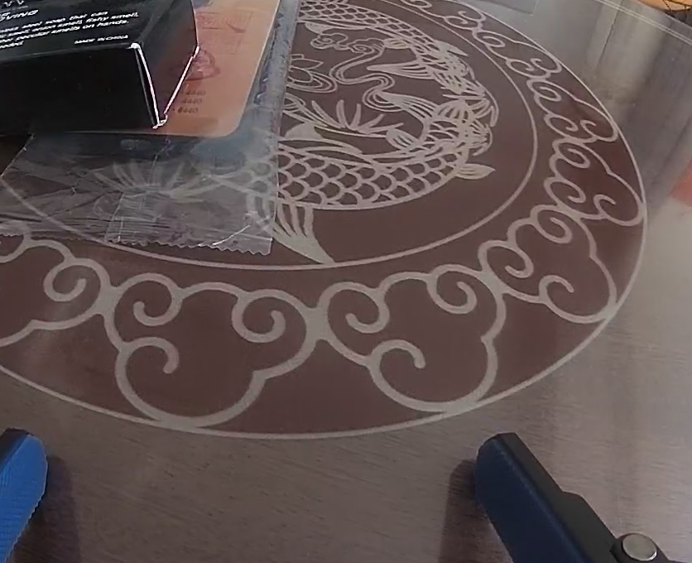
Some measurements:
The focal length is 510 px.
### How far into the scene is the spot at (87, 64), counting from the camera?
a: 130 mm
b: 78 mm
a

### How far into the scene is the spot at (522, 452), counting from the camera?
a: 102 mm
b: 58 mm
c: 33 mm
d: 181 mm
a

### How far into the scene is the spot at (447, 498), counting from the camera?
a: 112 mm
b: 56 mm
a

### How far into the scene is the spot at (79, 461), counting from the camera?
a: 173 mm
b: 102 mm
b

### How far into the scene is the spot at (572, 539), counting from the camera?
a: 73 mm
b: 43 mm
a

